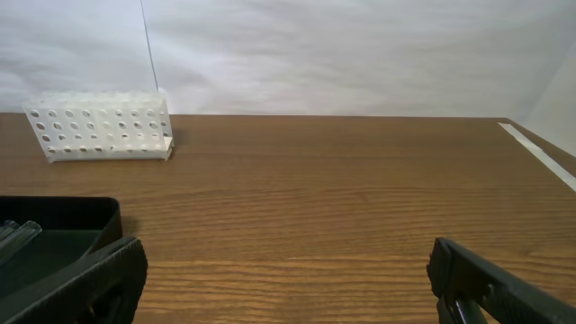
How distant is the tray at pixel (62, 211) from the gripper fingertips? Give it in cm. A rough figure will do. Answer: Something like 33 centimetres.
